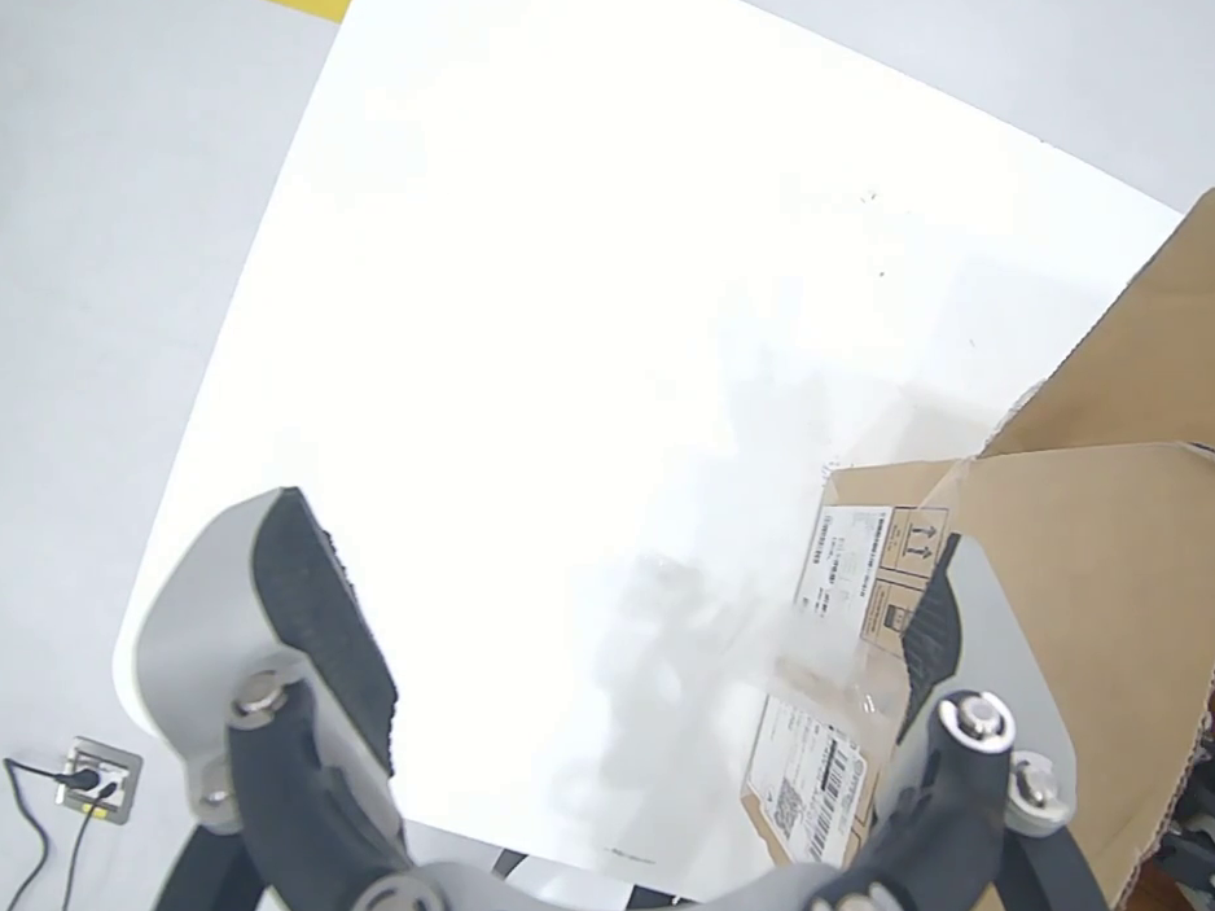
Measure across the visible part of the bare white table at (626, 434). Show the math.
Real size ≈ 59.5 cm
Endpoints: (457, 831), (799, 29)
Size in the image = √((799 − 457)² + (831 − 29)²) = 872 px
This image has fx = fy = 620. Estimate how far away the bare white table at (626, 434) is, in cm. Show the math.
Distance from the camera = focal length × real size / size in the image = 620 × 59.5 / 872 = 42.3 cm
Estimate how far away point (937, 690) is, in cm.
8.8
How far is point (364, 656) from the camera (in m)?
0.108
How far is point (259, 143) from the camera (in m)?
0.972
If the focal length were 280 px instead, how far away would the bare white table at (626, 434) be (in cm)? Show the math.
Distance from the camera = focal length × real size / size in the image = 280 × 59.5 / 872 = 19.1 cm
